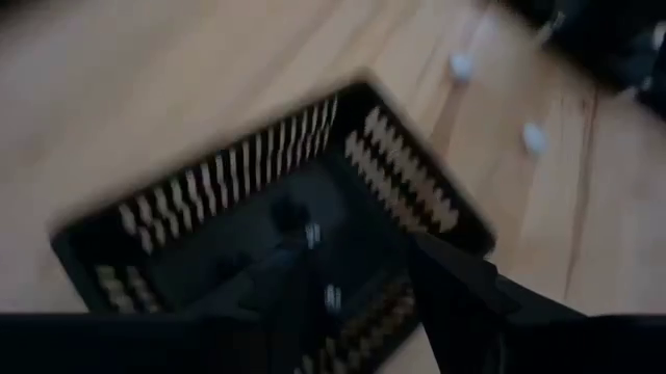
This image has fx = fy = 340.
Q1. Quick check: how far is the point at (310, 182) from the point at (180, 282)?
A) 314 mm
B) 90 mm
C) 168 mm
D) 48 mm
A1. B

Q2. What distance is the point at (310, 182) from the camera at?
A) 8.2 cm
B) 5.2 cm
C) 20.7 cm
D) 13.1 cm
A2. C

